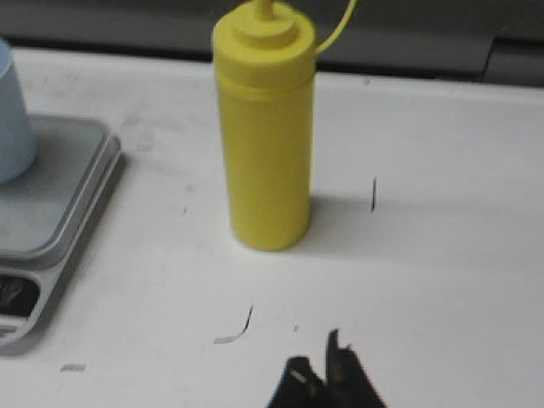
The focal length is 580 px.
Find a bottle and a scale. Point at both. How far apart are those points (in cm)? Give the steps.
Bottle: pixel (264, 40), depth ~ 32.4 cm
Scale: pixel (13, 236), depth ~ 40.2 cm
Offset across the image ~ 21.1 cm
Depth offset = 40.2 - 32.4 = 7.8 cm
Distance = sqrt(offset across the image**2 + depth offset**2) = sqrt(21.1**2 + 7.8**2) = 22.5 cm
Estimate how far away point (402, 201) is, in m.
0.483
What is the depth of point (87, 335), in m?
0.394
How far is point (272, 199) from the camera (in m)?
0.403
